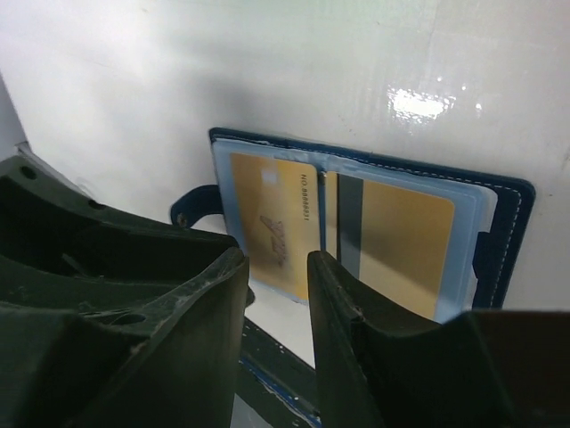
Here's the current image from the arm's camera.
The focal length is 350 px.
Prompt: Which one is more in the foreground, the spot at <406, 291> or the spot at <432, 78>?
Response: spot at <432, 78>

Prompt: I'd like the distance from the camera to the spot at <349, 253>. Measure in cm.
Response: 16.4

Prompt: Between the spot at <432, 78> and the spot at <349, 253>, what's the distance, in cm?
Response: 8.2

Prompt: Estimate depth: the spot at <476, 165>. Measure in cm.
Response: 11.8

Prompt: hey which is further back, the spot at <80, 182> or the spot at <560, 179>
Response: spot at <80, 182>

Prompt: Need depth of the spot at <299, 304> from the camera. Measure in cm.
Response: 22.1

